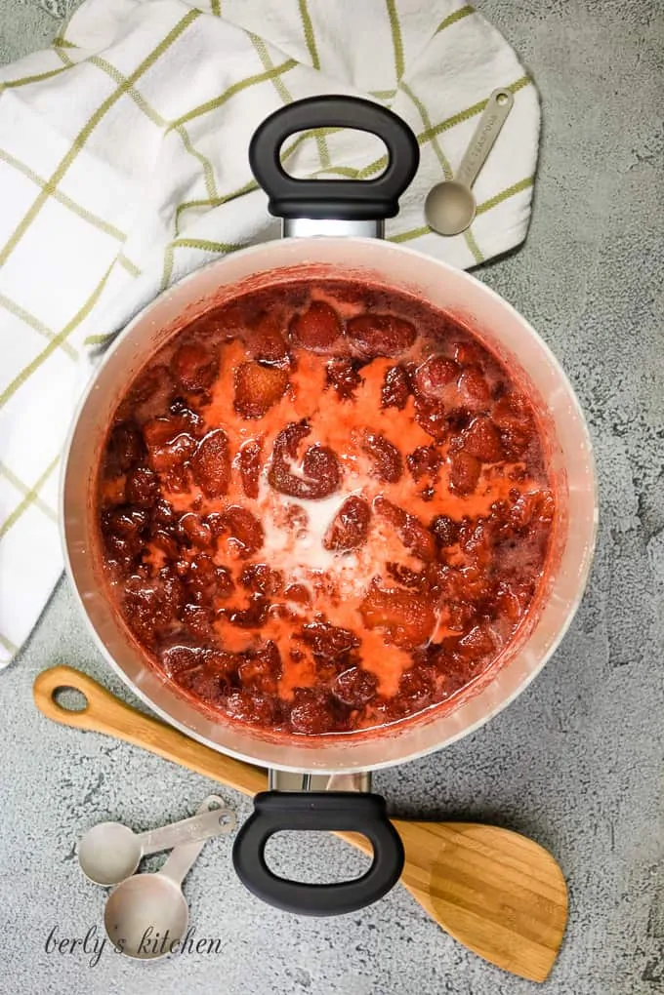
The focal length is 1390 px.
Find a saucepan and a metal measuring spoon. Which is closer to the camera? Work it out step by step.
Saucepan: at (366, 258), depth ≈ 64.2 cm
Metal measuring spoon: at (155, 902), depth ≈ 74.5 cm
Depths: 64.2 < 74.5
Closer to the camera: saucepan
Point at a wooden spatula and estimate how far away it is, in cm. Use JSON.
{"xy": [436, 865], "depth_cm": 73.7}
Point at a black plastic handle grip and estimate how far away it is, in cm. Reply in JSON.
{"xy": [318, 818], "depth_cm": 62.0}
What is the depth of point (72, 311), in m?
0.70
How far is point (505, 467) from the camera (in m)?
0.68
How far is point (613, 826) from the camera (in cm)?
74.5
